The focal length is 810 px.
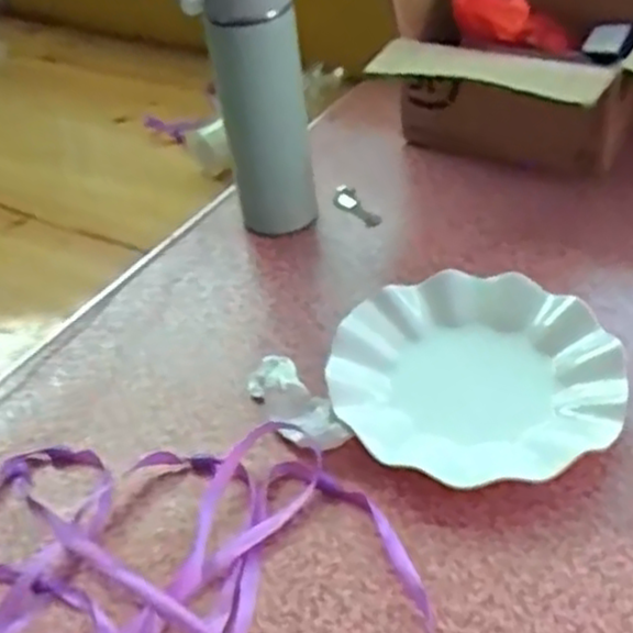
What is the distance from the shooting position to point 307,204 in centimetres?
67.8

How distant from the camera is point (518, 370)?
1.741 ft

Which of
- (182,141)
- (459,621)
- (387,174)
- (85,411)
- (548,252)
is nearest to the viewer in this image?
(459,621)

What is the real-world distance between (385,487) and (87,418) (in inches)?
8.30

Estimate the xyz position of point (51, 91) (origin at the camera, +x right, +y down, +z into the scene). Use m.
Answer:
(-0.363, -0.308, 1.119)

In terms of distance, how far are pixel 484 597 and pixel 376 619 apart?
0.188ft

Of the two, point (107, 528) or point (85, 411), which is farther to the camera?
point (85, 411)

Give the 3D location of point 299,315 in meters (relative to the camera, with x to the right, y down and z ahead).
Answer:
(-0.012, -0.001, 0.603)

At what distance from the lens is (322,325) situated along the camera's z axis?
0.59m

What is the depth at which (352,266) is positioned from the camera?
64.3 cm

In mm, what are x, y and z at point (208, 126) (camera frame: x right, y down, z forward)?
(-107, -189, 809)

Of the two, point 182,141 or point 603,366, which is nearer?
point 603,366

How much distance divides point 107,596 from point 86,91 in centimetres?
82.6

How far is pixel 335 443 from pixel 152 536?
0.12 meters

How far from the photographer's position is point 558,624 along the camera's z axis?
407 millimetres

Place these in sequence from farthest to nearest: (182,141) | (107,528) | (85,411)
(182,141), (85,411), (107,528)

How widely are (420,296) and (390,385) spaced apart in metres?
0.08

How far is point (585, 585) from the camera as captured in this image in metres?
0.42

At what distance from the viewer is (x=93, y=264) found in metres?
0.79

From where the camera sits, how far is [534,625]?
40.8cm

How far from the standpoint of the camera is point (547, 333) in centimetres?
54.5

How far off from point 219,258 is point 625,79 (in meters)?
0.36

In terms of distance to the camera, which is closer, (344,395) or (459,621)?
(459,621)
